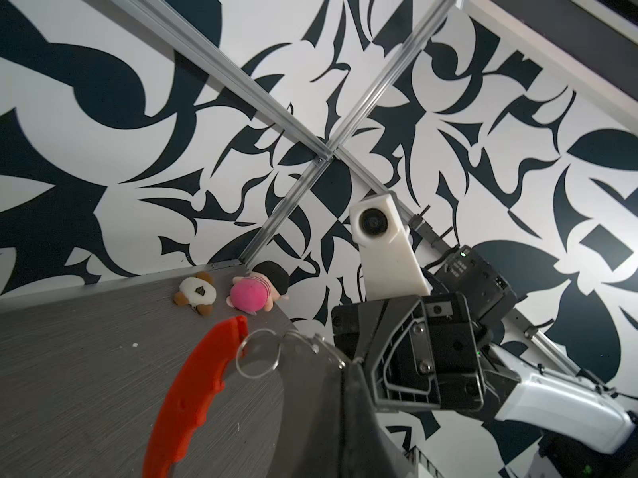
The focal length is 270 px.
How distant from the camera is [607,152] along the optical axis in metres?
0.581

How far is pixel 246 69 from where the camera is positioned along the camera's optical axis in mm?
434

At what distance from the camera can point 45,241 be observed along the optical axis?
1.338ft

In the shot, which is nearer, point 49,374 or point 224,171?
point 49,374

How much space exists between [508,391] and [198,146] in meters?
0.550

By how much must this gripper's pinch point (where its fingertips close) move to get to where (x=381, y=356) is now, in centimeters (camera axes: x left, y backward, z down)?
(-2.4, -3.7, 0.7)

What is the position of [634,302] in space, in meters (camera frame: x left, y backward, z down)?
(-0.748, -0.574, 0.143)

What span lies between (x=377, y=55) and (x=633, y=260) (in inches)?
30.51

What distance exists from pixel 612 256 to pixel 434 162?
47.1 cm

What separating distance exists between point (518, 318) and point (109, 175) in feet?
2.937

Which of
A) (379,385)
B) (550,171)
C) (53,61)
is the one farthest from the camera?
(550,171)

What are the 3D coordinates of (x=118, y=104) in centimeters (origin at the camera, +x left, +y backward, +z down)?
(24.7, -34.9, -15.7)

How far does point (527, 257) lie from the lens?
65.0 centimetres

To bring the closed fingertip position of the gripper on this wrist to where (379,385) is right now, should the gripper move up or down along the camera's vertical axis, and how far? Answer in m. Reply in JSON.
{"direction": "down", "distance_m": 0.018}

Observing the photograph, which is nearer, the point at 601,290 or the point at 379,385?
the point at 379,385

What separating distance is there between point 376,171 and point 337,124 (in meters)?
0.170

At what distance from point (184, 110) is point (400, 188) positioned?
0.562 m

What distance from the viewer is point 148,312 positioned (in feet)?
1.732

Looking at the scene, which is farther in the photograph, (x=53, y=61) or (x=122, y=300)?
(x=122, y=300)

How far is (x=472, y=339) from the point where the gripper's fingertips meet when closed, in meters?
0.120

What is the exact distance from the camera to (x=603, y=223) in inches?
23.21

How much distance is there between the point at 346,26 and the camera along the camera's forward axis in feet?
1.685

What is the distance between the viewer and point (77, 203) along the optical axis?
0.403 meters

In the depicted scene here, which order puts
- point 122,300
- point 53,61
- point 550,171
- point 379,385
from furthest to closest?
1. point 550,171
2. point 122,300
3. point 53,61
4. point 379,385

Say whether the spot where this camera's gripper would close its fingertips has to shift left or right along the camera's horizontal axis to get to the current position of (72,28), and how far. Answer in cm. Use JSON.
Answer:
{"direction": "left", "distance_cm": 24.6}

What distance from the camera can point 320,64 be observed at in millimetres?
544

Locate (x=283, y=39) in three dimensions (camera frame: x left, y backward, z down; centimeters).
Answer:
(5.7, -43.8, -30.9)
